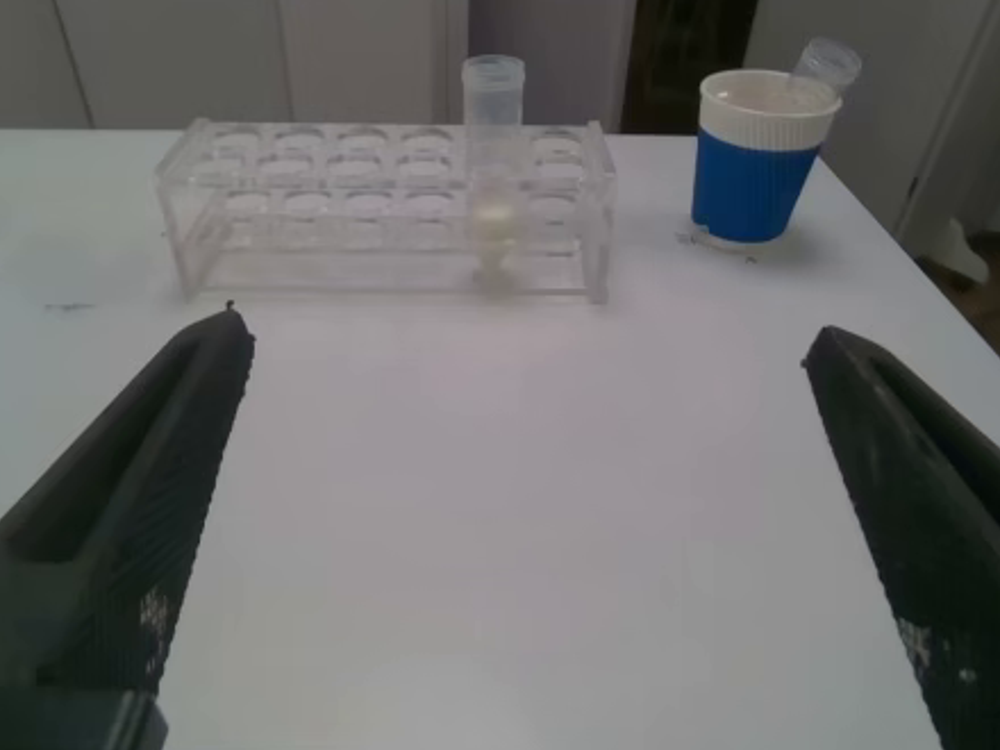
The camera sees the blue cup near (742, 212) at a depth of 44.2 cm.
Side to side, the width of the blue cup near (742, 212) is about 6.3 cm.
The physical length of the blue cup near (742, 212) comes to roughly 10.2 cm.
